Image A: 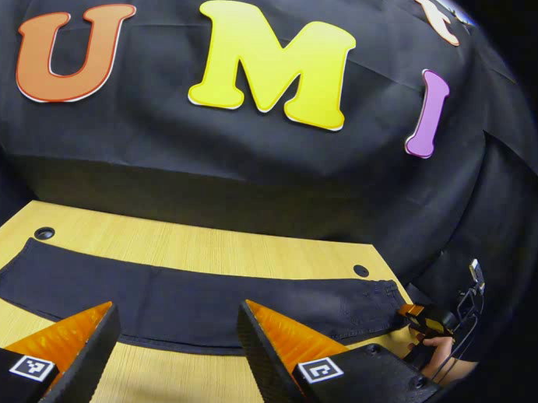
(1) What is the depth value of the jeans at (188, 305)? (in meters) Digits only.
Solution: 0.373
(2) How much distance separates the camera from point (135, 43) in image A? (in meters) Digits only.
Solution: 0.349
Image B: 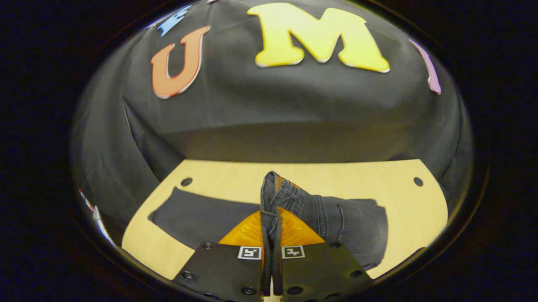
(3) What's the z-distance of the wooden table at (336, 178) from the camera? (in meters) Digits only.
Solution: 0.370
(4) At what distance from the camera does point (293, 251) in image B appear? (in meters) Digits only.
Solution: 0.060
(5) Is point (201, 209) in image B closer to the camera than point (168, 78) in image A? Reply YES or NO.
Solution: YES
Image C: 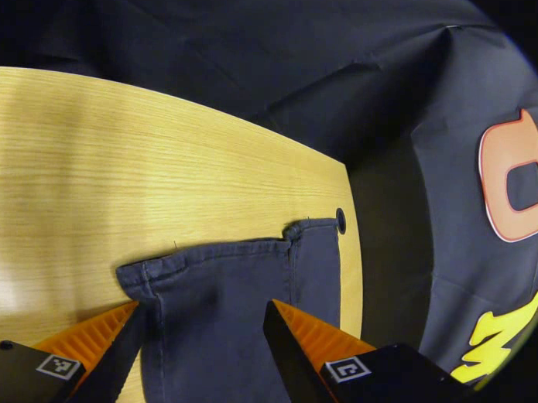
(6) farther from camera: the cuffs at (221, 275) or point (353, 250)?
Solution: point (353, 250)
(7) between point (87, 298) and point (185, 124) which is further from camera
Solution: point (185, 124)
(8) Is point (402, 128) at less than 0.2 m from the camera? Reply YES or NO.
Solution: NO
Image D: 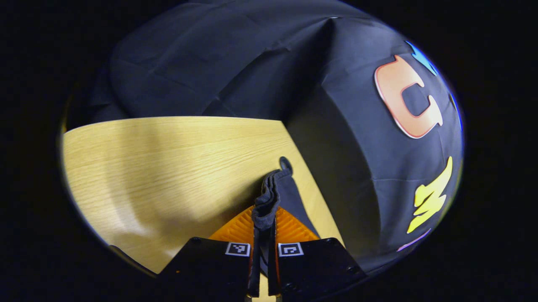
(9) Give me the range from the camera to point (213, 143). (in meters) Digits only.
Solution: 0.174
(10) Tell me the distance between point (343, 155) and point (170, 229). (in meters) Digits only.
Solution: 0.401
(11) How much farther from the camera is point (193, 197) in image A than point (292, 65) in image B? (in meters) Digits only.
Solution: 0.310
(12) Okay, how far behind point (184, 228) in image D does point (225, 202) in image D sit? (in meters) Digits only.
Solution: 0.053
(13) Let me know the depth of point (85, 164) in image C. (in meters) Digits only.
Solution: 0.108
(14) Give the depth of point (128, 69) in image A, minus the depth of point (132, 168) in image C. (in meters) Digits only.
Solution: 0.239
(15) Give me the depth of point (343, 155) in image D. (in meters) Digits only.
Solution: 0.337
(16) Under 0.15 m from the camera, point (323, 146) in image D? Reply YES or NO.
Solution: NO
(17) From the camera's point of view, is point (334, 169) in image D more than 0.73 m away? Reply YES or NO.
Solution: NO
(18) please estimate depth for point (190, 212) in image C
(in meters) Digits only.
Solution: 0.165
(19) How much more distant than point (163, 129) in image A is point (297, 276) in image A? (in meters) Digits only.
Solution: 0.103
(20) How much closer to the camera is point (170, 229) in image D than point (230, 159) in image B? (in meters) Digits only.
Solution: 0.419
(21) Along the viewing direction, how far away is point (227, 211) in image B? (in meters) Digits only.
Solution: 0.295
